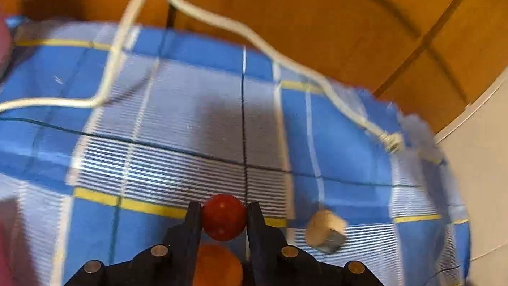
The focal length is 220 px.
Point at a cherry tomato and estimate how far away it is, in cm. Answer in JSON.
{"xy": [223, 211], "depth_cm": 10.9}
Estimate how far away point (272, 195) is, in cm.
17.9
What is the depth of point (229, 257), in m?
0.115
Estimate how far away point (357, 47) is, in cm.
26.6
